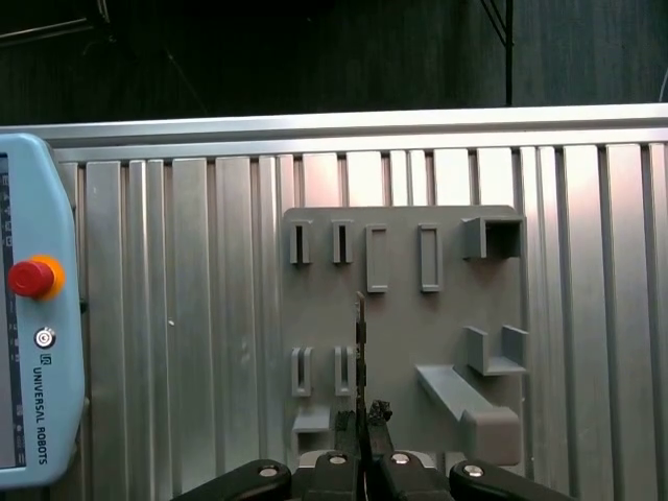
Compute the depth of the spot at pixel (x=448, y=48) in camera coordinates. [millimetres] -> 1198 millimetres
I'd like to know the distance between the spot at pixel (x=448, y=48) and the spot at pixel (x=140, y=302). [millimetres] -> 1169 millimetres
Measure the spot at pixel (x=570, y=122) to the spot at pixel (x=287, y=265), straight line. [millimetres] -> 287 millimetres
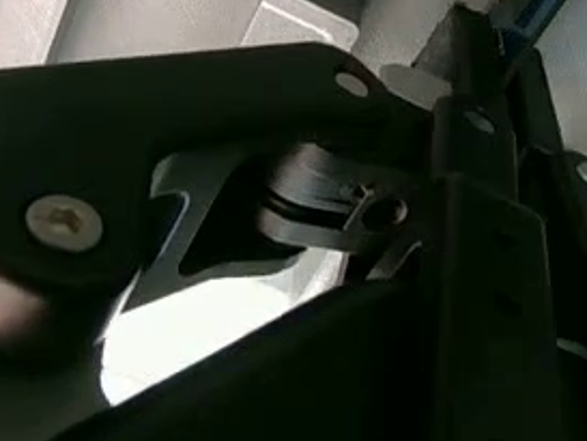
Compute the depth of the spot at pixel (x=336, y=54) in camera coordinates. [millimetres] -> 118 millimetres
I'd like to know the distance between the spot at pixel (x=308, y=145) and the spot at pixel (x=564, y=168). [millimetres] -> 39 millimetres
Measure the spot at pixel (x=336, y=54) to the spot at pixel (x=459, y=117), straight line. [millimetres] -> 19 millimetres
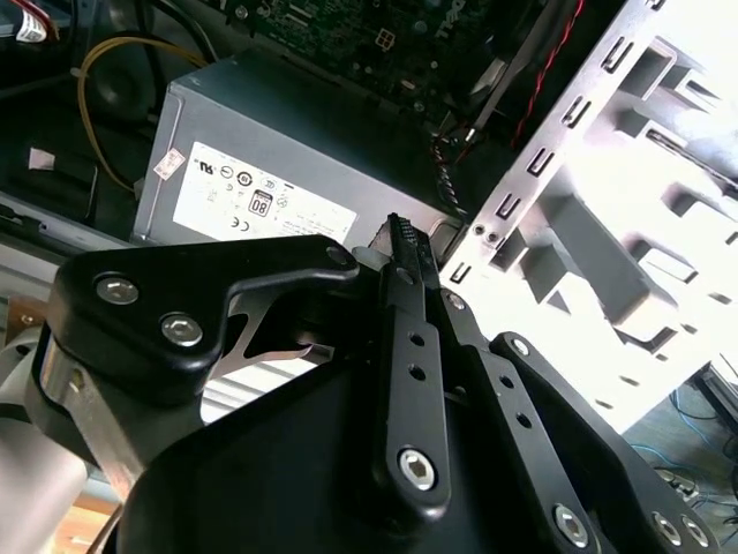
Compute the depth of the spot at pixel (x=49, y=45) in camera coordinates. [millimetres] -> 264 millimetres
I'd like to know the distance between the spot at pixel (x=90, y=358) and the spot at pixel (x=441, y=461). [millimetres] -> 58 millimetres
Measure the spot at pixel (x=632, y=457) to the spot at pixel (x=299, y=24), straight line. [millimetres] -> 302 millimetres
